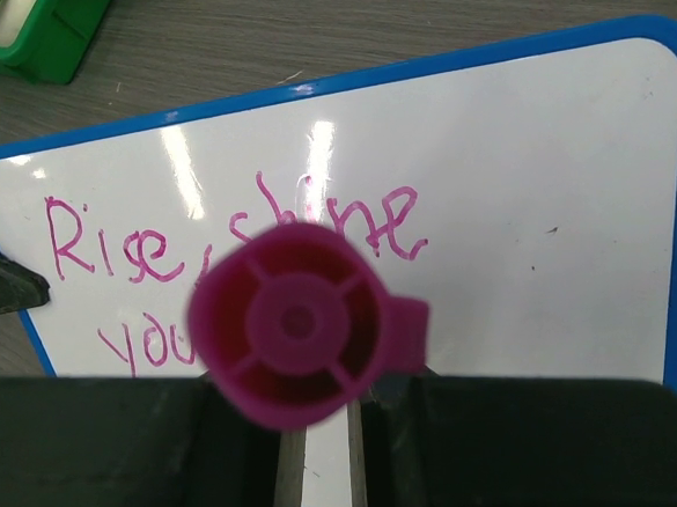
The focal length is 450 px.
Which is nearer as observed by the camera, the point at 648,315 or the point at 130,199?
the point at 648,315

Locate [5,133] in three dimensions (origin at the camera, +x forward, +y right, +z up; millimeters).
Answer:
(470, -351, 126)

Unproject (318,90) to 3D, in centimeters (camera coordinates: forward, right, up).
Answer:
(15.8, -0.7, 5.7)

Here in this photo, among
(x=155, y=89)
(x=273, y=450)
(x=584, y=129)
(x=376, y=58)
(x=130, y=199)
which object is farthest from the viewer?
(x=155, y=89)

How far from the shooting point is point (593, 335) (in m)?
0.160

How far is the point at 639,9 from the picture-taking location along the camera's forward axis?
0.279 m

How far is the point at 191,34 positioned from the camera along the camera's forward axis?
415mm

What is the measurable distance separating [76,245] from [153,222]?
0.044m

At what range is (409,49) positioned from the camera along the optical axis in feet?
1.079

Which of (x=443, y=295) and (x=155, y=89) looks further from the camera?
(x=155, y=89)

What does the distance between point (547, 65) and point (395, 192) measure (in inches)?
2.44

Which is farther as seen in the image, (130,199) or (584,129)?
(130,199)

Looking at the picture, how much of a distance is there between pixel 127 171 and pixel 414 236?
12.4cm

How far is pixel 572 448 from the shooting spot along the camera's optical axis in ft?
0.102

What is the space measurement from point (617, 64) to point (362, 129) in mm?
79

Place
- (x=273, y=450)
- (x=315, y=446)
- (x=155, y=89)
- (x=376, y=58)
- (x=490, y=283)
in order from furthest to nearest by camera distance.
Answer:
(x=155, y=89)
(x=376, y=58)
(x=315, y=446)
(x=490, y=283)
(x=273, y=450)

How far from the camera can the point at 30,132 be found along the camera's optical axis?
0.456 meters

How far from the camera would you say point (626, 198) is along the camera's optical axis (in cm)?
14.2

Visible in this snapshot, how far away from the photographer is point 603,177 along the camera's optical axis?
0.466ft

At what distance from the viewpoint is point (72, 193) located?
199mm

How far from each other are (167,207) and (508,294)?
0.469ft

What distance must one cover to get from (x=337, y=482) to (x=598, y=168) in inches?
7.12

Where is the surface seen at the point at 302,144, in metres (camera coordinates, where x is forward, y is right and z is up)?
(0.168, -0.013, 0.041)
